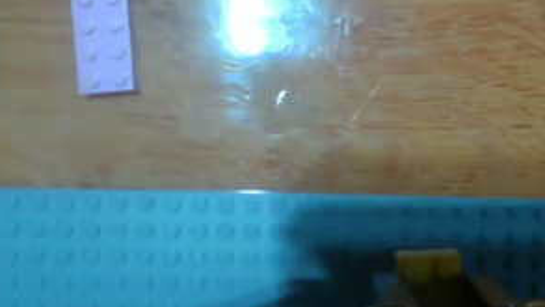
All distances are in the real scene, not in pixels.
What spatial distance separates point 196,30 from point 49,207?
68 mm

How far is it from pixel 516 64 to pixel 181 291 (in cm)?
12.2

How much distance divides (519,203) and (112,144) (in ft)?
0.405

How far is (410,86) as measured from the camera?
0.254 m

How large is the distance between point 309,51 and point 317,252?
6.0 centimetres

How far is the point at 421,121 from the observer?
25.5 cm

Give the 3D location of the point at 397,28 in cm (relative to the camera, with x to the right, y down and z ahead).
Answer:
(3.8, -3.8, 25.3)

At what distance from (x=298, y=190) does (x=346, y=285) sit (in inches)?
1.24

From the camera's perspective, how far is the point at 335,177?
0.838 ft

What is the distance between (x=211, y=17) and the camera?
0.254 metres

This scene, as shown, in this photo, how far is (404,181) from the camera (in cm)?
25.5

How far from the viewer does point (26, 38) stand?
25.5cm

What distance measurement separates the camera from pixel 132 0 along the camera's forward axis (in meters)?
0.254

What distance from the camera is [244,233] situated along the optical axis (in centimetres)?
25.1

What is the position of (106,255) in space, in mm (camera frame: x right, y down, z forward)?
(-49, 30, 252)

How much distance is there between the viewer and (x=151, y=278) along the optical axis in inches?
9.93

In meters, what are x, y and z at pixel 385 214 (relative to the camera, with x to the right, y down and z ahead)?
(0.034, 0.018, 0.250)
